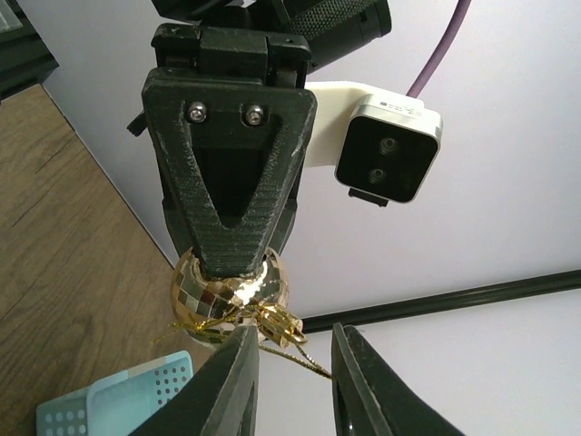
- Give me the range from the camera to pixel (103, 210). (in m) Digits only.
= 0.575
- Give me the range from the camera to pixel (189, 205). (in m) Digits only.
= 0.111
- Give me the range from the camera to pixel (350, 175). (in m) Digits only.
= 0.181
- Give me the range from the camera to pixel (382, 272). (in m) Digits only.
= 0.807
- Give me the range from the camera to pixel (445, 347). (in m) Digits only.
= 0.765
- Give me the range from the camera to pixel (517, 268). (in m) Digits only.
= 0.782
